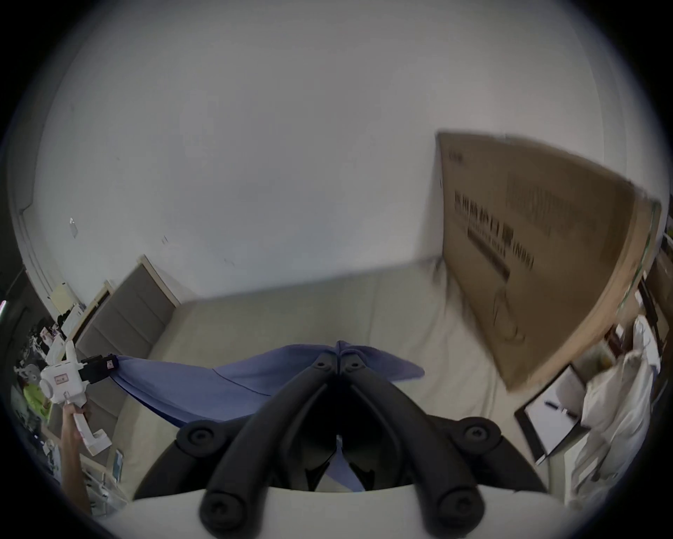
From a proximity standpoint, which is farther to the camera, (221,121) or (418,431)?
(221,121)

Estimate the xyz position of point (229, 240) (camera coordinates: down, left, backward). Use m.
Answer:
(-0.125, 0.447, -0.758)

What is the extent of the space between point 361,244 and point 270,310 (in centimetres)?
43.8

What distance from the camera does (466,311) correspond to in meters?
0.52

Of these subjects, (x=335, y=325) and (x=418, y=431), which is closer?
(x=418, y=431)

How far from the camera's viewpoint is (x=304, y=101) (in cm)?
46.3

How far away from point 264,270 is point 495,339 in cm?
87.4

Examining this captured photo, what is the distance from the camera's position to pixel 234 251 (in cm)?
78.9

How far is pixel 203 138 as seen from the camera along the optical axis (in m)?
0.51

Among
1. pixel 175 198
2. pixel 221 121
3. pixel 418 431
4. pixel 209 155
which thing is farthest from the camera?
pixel 175 198

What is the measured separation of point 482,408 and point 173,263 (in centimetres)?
135.8

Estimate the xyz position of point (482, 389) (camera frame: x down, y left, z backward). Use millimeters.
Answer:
(281, -343, -329)

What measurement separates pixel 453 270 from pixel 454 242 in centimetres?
11.1

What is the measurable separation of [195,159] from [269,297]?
0.64 metres

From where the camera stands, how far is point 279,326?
26.06 inches

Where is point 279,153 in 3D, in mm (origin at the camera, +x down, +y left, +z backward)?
(-378, 184, -565)

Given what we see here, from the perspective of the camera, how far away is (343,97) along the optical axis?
17.84 inches

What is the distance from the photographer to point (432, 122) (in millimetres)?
476

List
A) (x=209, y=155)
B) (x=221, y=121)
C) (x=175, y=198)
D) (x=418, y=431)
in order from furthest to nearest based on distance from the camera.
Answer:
1. (x=175, y=198)
2. (x=209, y=155)
3. (x=221, y=121)
4. (x=418, y=431)

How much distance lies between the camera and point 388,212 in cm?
67.7

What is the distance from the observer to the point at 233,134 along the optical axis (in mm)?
514

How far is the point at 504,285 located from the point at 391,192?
0.46m

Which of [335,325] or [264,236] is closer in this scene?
[335,325]
